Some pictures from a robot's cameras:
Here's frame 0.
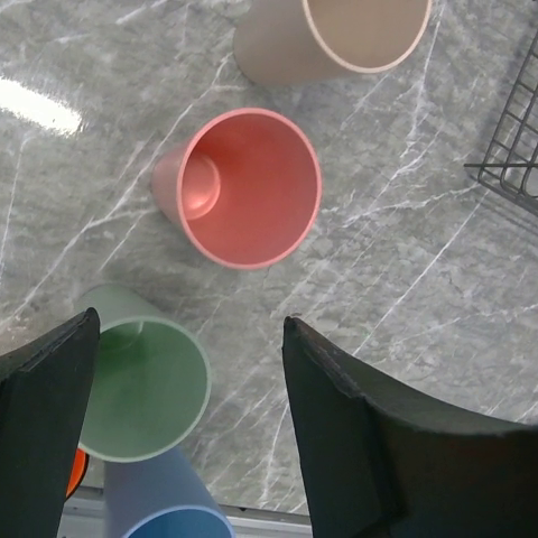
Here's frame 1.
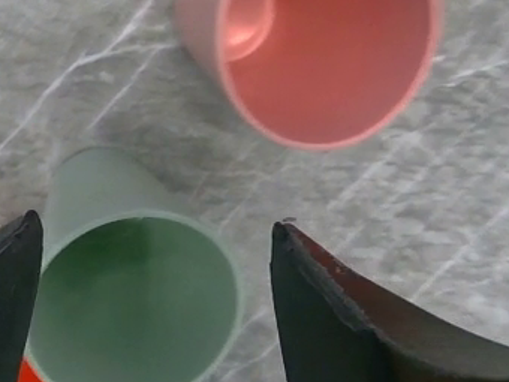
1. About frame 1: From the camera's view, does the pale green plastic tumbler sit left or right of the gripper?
left
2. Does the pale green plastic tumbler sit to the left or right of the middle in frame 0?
left
